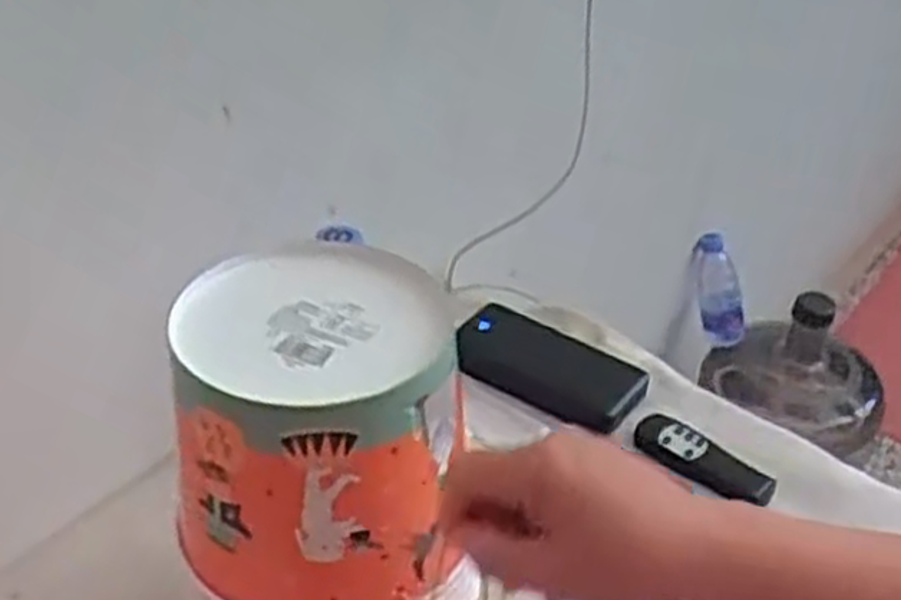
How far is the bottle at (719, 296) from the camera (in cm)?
152.4
